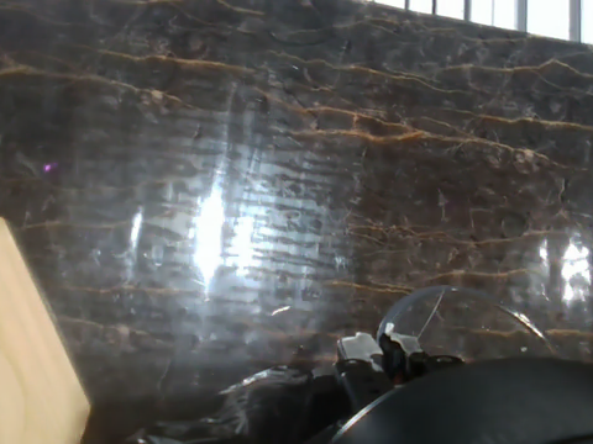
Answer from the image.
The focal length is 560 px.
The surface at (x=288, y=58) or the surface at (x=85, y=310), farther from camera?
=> The surface at (x=288, y=58)
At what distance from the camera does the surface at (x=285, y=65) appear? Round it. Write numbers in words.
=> Thirty-eight centimetres
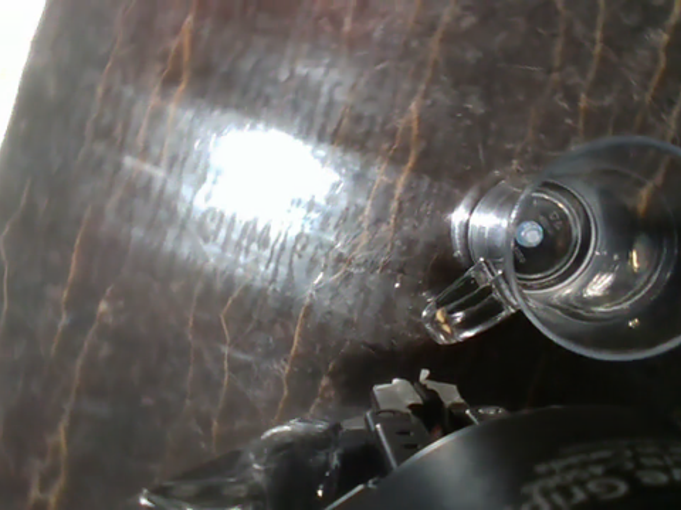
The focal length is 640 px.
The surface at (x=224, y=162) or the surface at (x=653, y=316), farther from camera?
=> The surface at (x=224, y=162)
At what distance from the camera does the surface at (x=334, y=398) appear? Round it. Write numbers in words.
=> Forty centimetres
